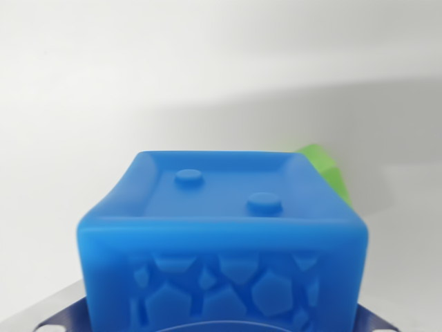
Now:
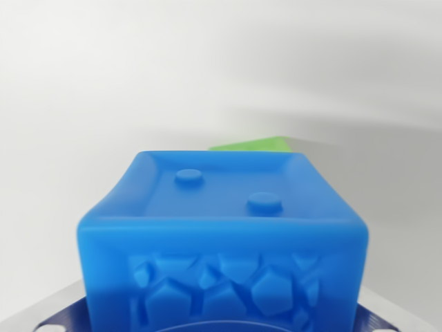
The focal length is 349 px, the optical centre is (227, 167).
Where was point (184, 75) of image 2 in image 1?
[209, 110]
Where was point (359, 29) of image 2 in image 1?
[367, 23]
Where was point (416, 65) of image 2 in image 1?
[433, 42]
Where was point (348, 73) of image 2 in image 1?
[366, 67]
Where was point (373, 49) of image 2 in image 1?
[385, 38]
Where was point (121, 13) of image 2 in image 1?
[138, 70]
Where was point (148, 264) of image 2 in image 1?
moved
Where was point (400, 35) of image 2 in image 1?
[410, 18]
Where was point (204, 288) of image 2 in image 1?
moved
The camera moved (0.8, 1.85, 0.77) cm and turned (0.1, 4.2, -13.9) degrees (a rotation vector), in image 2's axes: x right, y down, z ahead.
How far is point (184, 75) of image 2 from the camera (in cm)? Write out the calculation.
In image 1: (209, 110)
Lens distortion: small
With the camera's turn undone = (209, 110) rotated by (-0.1, -4.2, 13.9) degrees = (198, 105)
Shift in y = 105 - 75 = 30 px
Pixels from centre = 105 - 167 = -62 px
Depth = (focal length * move down - pixels from centre * move ahead) / shift = (349 * 1.85 - (-62) * 0.77) / 30 = (645.65 - (-47.74)) / 30 = 693.39 / 30 = 23.1 cm
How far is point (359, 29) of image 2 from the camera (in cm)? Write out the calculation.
In image 1: (367, 23)
Lens distortion: small
With the camera's turn undone = (367, 23) rotated by (-0.1, -4.2, 13.9) degrees = (367, 62)
Shift in y = 62 - 29 = 33 px
Pixels from centre = 62 - 167 = -105 px
Depth = (focal length * move down - pixels from centre * move ahead) / shift = (349 * 1.85 - (-105) * 0.77) / 33 = (645.65 - (-80.85)) / 33 = 726.5 / 33 = 22.0 cm
